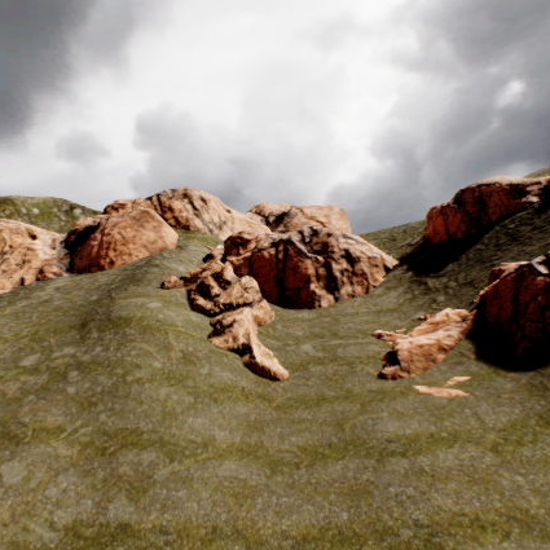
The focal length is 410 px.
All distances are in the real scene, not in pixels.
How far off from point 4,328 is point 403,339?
823 inches

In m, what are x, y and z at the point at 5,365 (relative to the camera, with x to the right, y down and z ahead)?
(-12.09, 4.07, 17.82)

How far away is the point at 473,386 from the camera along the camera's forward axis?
48.7 ft

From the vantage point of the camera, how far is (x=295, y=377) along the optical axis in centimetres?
1780

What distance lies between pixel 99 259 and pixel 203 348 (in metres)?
17.4

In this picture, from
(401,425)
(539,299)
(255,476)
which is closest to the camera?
(255,476)

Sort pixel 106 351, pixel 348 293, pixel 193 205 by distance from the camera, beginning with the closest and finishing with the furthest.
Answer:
pixel 106 351
pixel 348 293
pixel 193 205

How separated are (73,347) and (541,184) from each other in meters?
28.3

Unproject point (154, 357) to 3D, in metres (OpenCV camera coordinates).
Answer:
(-5.19, 3.54, 17.47)

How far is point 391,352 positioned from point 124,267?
2079cm

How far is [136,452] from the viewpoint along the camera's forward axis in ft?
42.2

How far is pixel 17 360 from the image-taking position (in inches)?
712

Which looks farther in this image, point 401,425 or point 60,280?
point 60,280

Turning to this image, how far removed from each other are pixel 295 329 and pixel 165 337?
770cm

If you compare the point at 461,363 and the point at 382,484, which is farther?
the point at 461,363

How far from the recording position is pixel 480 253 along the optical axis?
24982mm

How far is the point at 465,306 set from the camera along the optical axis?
21029 millimetres

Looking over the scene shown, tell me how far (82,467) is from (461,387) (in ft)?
41.6

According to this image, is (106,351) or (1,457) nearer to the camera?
(1,457)

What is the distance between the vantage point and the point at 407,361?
16.9 m

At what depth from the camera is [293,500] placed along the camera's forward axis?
1103 centimetres

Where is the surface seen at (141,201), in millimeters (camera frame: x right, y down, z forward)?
(-19429, -10659, 58301)

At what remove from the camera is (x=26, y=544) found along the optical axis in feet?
33.1
